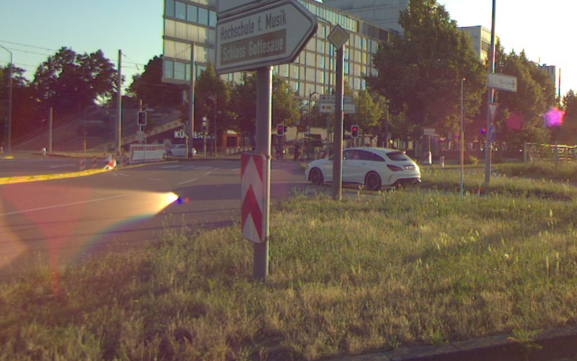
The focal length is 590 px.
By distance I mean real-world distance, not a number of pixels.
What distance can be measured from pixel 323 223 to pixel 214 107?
232 ft

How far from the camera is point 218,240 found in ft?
24.8

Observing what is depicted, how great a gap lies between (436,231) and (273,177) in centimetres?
1448

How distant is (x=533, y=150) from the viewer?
134 feet

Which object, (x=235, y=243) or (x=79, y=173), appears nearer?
(x=235, y=243)

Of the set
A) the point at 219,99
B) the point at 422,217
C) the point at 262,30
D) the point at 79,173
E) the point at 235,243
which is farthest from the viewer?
the point at 219,99

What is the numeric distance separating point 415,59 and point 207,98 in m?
39.0

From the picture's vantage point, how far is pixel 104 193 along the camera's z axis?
14.3m

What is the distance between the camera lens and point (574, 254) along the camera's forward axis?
6.48m

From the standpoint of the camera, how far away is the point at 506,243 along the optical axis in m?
6.50

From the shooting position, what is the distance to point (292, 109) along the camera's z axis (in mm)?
71223

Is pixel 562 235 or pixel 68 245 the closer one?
pixel 562 235

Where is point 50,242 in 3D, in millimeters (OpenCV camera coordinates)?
(-3075, 764, 8569)

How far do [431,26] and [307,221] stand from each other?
131 feet

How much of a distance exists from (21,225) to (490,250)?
6987 mm

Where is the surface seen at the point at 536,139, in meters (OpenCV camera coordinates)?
(17.93, -2.80, 40.56)

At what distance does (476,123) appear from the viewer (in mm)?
59118

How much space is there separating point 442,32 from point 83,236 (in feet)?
135

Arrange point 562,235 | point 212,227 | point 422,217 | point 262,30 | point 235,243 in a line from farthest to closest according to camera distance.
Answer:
point 422,217
point 212,227
point 562,235
point 235,243
point 262,30

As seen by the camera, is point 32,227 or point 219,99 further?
point 219,99

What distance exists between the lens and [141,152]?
3574 centimetres

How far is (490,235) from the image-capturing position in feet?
25.2

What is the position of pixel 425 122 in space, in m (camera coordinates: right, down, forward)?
(10.51, -4.29, 44.59)
